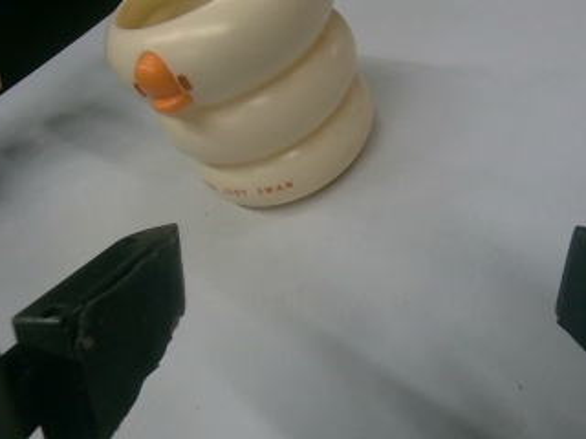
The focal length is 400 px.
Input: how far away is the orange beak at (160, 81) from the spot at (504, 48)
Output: 186 mm
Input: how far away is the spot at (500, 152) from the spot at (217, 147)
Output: 127 mm
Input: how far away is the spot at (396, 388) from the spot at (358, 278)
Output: 47 mm
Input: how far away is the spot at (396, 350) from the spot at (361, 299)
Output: 25 mm
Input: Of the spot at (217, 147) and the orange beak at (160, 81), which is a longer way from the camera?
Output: the spot at (217, 147)
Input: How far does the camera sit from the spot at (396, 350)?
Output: 142 mm
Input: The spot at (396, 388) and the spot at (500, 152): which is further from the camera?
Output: the spot at (500, 152)
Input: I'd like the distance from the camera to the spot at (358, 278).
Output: 166 mm
